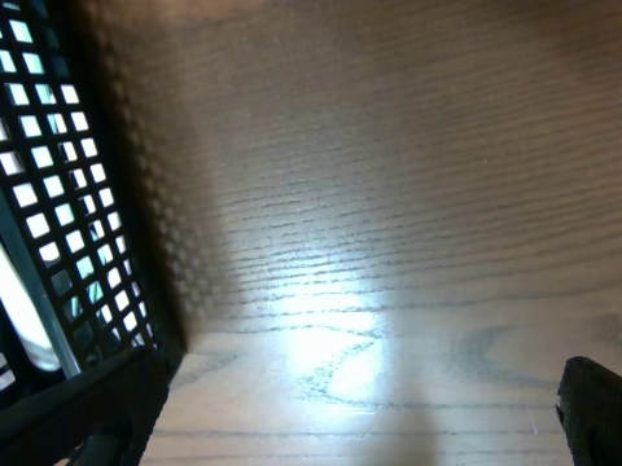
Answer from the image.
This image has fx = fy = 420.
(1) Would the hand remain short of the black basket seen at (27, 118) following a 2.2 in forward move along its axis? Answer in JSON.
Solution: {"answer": true}
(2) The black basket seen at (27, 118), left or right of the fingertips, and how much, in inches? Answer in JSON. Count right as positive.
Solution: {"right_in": -5}
